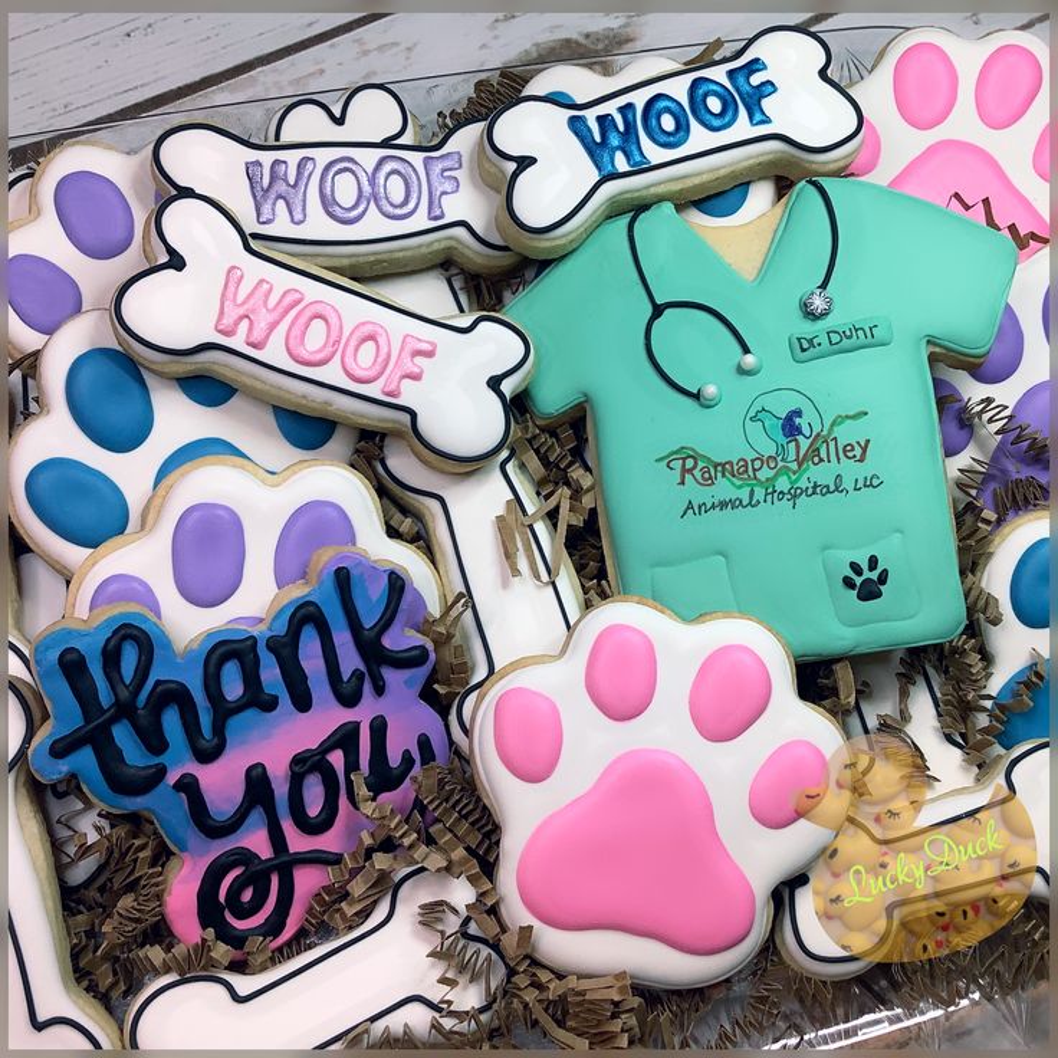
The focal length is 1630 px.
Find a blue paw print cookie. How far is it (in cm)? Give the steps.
Position in the image: (132, 439)
Opposite edges: (9, 465), (354, 430)
Apparent size = sqrt((354 - 9)^2 + (465 - 430)^2) = 347 px
Real size ≈ 7.4 cm
Depth = focal length * real size / apparent size = 1630 * 7.4 / 347 = 34.8 cm
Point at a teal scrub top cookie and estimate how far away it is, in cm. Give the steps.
Position in the image: (774, 408)
Opposite edges: (670, 206), (894, 646)
Apparent size = sqrt((894 - 670)^2 + (646 - 206)^2) = 494 px
Real size ≈ 10.5 cm
Depth = focal length * real size / apparent size = 1630 * 10.5 / 494 = 34.6 cm
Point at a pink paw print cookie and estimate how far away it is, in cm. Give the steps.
Position in the image: (651, 792)
Opposite edges: (614, 971), (689, 626)
Apparent size = sqrt((689 - 614)^2 + (971 - 626)^2) = 353 px
Real size ≈ 7.1 cm
Depth = focal length * real size / apparent size = 1630 * 7.1 / 353 = 32.8 cm
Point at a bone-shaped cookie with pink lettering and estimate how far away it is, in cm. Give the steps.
Position in the image: (319, 339)
Opposite edges: (135, 276), (509, 408)
Apparent size = sqrt((509 - 135)^2 + (408 - 276)^2) = 397 px
Real size ≈ 8.3 cm
Depth = focal length * real size / apparent size = 1630 * 8.3 / 397 = 34.1 cm
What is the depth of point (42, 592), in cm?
35.3
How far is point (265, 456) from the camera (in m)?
0.353
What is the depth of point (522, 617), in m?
0.349
